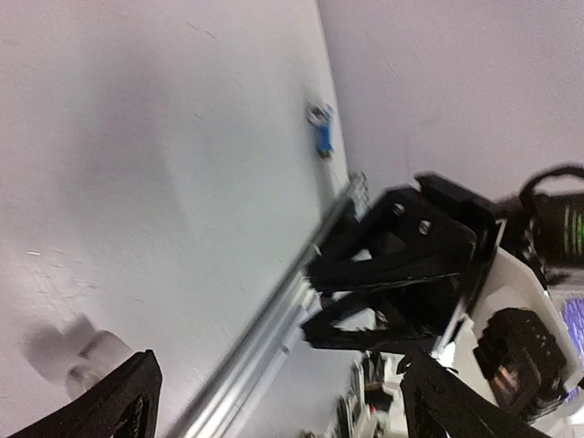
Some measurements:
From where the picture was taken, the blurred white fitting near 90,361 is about 0.193 m away.
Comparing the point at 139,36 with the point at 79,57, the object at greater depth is the point at 139,36.
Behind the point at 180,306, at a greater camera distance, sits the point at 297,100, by 0.200 m.
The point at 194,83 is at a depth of 0.286 m.
